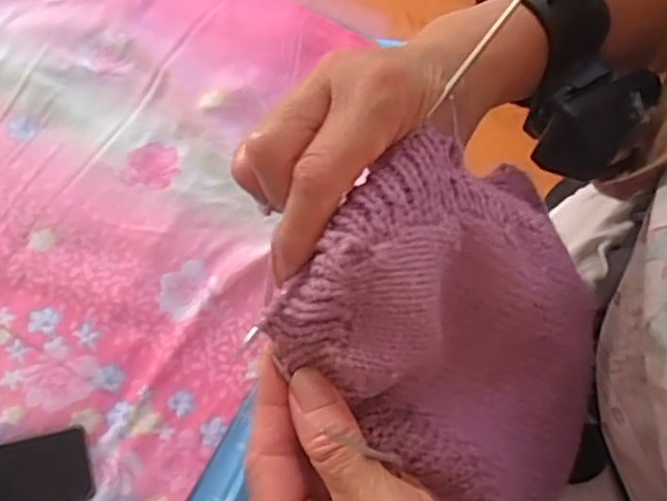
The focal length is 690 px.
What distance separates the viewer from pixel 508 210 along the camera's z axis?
0.280 m

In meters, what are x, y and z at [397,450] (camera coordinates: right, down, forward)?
(0.023, 0.074, 0.255)

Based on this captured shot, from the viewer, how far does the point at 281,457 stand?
241mm

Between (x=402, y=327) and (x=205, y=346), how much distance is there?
55.5 centimetres

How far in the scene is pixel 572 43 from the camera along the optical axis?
319 millimetres

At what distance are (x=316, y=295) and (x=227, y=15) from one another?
71.7 centimetres

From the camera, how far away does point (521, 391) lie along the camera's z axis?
0.300m

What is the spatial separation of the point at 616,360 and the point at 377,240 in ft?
0.483

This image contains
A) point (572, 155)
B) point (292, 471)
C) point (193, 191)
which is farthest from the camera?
point (193, 191)

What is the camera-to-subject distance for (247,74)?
83.0cm

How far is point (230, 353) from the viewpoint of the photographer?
757 mm

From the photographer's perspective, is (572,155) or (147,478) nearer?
(572,155)

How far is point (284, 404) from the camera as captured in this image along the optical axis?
0.247m

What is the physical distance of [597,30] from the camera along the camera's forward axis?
32.4 cm

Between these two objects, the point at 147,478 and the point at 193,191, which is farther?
the point at 193,191

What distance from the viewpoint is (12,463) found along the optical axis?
70.6 cm

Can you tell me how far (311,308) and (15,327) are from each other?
629mm

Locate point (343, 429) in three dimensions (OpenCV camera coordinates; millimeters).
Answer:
(3, 61, 235)

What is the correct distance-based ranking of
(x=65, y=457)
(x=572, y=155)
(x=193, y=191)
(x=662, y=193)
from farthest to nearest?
(x=193, y=191)
(x=65, y=457)
(x=572, y=155)
(x=662, y=193)

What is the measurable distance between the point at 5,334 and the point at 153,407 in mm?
188

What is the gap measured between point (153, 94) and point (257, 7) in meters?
0.177

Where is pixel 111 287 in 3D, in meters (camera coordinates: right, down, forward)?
(-0.251, 0.042, 0.767)

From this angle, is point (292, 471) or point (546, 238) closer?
point (292, 471)
